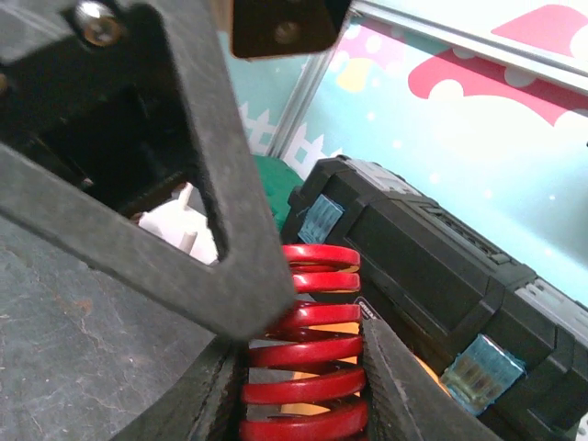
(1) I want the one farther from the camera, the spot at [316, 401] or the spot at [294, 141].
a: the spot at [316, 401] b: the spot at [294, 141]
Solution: b: the spot at [294, 141]
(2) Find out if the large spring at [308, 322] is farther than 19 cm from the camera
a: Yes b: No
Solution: b: No
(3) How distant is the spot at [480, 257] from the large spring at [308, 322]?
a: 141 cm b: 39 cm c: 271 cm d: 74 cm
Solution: b: 39 cm
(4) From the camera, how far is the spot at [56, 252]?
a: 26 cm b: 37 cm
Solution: b: 37 cm
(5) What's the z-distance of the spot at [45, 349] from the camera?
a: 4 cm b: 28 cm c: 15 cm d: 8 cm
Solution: b: 28 cm
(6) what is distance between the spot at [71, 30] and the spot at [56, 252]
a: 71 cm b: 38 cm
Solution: b: 38 cm
